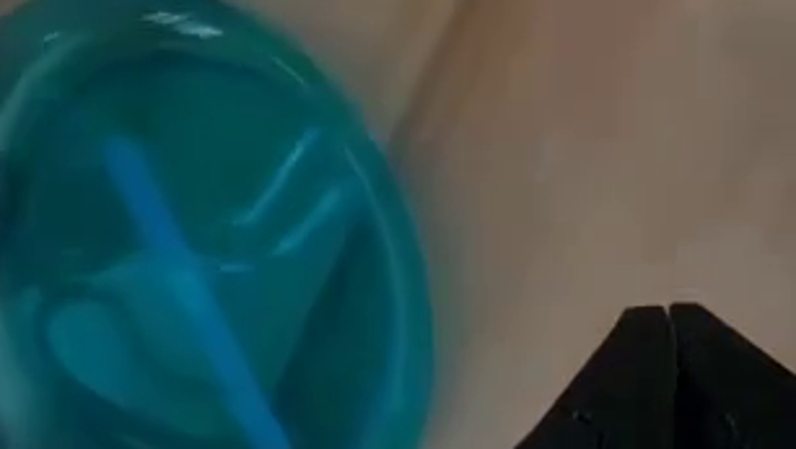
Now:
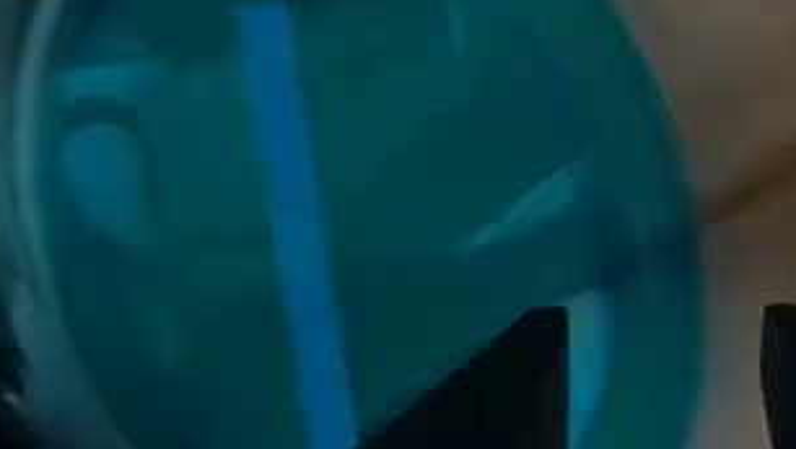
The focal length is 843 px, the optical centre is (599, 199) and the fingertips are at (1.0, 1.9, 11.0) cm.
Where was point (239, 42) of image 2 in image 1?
[111, 177]
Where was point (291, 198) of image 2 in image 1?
[176, 259]
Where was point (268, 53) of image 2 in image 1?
[130, 173]
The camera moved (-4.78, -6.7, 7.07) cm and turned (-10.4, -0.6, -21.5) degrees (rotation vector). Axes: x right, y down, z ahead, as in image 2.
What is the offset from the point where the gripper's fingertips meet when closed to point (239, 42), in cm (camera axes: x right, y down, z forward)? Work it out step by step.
Same point in image 1: (111, 177)
Lens distortion: small
Corrected for the turn = (111, 177) rotated by (10.4, 0.6, 21.5) degrees = (175, -159)
Disparity in y = -159 - 42 = -201 px
Pixels from centre = -159 - 199 = -358 px
Depth = (focal length * move down - pixels from centre * move ahead) / disparity = (843 * (-6.7) - (-358) * 7.07) / (-201) = (-5648.1 - (-2531.06)) / (-201) = -3117.04 / (-201) = 15.5 cm
Right of the camera = (x - centre x) * depth / focal length = (239 - 599) * 15.5 / 843 = -6.6 cm
Down from the camera = (y - centre y) * depth / focal length = (42 - 199) * 15.5 / 843 = -2.9 cm
Offset = (right, down, depth) - fingertips = (-6.6, -2.9, 15.5) - (1.0, 1.9, 11.0) = (-7.6, -4.8, 4.5) cm
Between the fingers? no
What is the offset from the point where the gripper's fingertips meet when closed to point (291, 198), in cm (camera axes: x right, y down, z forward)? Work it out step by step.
Same point in image 1: (176, 259)
Lens distortion: small
Corrected for the turn = (176, 259) rotated by (10.4, 0.6, 21.5) degrees = (215, -52)
Disparity in y = -52 - 198 = -250 px
Pixels from centre = -52 - 199 = -251 px
Depth = (focal length * move down - pixels from centre * move ahead) / disparity = (843 * (-6.7) - (-251) * 7.07) / (-250) = (-5648.1 - (-1774.57)) / (-250) = -3873.53 / (-250) = 15.5 cm
Right of the camera = (x - centre x) * depth / focal length = (291 - 599) * 15.5 / 843 = -5.7 cm
Down from the camera = (y - centre y) * depth / focal length = (198 - 199) * 15.5 / 843 = 0.0 cm
Offset = (right, down, depth) - fingertips = (-5.7, 0.0, 15.5) - (1.0, 1.9, 11.0) = (-6.7, -1.9, 4.5) cm
Between the fingers? no
